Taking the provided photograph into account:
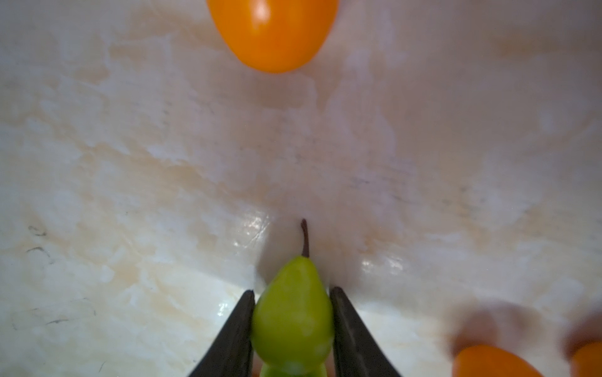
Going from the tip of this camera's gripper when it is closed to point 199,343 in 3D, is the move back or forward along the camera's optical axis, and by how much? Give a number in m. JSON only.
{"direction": "forward", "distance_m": 0.023}

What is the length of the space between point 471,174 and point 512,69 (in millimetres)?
32

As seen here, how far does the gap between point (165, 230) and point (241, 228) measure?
0.037 meters

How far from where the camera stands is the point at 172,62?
7.6 centimetres

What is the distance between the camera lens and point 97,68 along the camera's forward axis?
79mm

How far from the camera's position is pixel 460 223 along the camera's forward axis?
80 mm

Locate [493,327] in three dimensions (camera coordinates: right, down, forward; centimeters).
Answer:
(8.7, 6.0, 9.1)

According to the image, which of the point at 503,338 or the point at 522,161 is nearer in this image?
the point at 522,161

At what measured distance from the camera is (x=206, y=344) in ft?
0.383

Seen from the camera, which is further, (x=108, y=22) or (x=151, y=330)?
(x=151, y=330)

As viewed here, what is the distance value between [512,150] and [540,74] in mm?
22

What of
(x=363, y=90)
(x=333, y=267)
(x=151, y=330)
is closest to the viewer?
(x=363, y=90)

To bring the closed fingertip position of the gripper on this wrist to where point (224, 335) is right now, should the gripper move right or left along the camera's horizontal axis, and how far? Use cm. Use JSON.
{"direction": "left", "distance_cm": 2.1}

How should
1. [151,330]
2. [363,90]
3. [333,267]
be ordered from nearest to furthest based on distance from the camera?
[363,90]
[333,267]
[151,330]

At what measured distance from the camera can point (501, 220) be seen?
7.8 centimetres

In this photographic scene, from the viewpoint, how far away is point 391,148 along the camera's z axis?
0.246 ft

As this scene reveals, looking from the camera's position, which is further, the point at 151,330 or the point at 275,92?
the point at 151,330

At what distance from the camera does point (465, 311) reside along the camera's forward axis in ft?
0.298

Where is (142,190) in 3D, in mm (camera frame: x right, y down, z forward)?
(-66, 4, 93)

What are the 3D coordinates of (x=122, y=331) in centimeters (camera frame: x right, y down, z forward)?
(-9.9, 8.2, 12.2)

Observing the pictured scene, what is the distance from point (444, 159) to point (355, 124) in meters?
0.033

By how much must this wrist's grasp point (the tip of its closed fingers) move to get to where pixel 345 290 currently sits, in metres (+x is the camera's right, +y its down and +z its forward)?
(0.025, -0.004, 0.001)

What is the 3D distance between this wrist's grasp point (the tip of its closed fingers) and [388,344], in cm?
5.3

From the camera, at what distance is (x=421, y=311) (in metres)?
0.094

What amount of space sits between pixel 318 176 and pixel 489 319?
95 millimetres

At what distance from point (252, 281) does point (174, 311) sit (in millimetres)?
50

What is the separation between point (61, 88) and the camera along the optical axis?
8.3 cm
